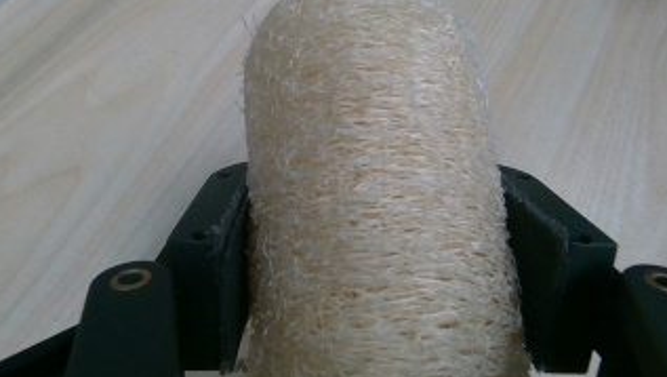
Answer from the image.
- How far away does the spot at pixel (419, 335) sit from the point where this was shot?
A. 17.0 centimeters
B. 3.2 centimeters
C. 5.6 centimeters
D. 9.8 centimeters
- C.
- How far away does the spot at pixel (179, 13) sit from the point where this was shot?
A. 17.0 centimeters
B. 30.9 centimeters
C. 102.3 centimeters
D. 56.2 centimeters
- A.
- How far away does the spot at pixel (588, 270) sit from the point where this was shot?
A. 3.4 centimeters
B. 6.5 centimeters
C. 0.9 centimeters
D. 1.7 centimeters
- B.
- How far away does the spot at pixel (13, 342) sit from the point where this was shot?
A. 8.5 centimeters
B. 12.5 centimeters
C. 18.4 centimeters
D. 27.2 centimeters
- B.
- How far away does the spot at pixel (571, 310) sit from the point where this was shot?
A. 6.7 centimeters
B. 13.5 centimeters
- A.
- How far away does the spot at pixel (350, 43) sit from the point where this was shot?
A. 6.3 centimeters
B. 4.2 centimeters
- A.
